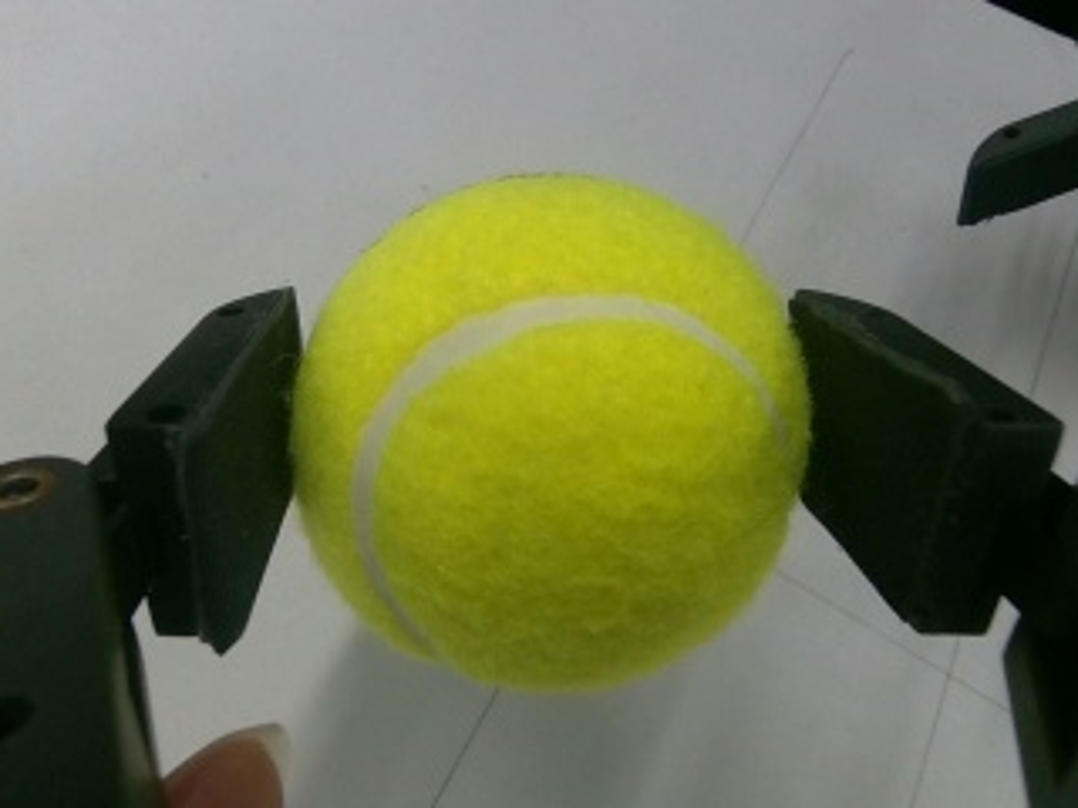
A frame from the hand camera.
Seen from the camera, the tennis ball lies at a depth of 8 cm.
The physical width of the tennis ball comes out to 7 cm.
